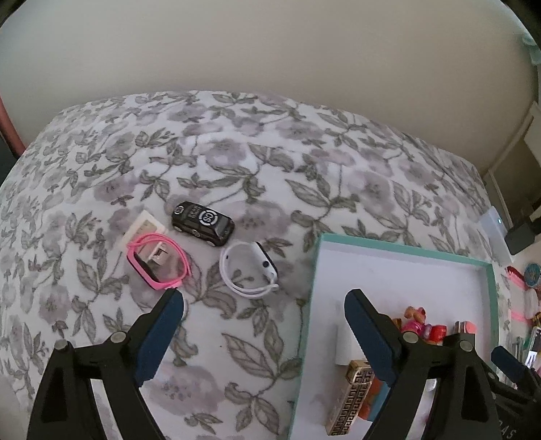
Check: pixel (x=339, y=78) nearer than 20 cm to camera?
no

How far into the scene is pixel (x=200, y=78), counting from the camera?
40.8 cm

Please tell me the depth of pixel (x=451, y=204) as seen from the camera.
29.0 cm

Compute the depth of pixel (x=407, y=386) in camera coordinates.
4.3 cm

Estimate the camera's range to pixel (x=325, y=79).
37.5 cm

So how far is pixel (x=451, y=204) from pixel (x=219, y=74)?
51.8 cm

